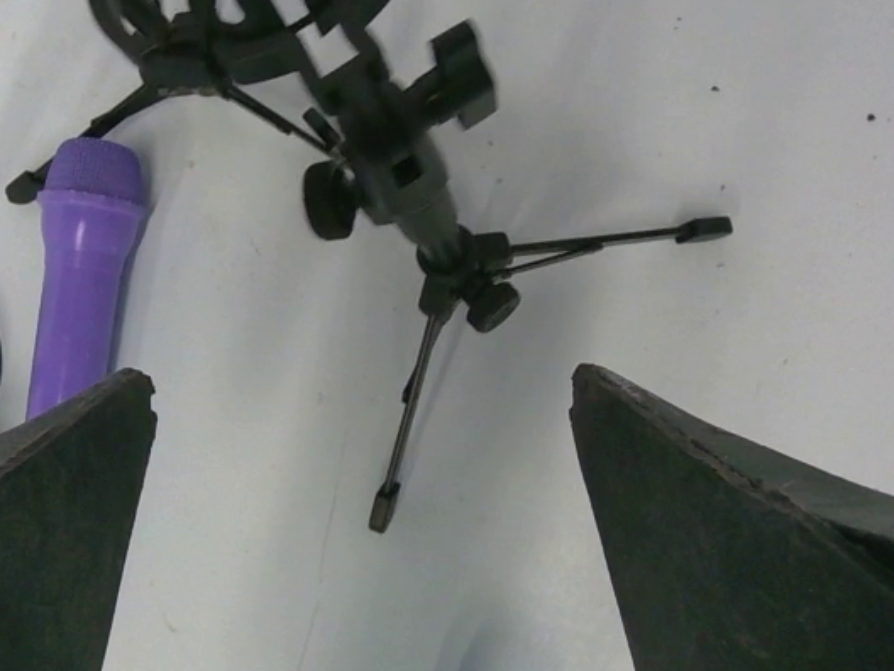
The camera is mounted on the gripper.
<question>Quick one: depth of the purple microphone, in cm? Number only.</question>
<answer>33.7</answer>
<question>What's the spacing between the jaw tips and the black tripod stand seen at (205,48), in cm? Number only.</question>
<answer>8.9</answer>
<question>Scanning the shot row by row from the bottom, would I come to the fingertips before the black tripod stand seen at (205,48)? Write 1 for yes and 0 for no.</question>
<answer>1</answer>
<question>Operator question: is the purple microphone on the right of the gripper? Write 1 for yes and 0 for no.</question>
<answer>0</answer>
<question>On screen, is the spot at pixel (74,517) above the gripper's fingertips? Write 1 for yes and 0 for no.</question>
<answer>0</answer>
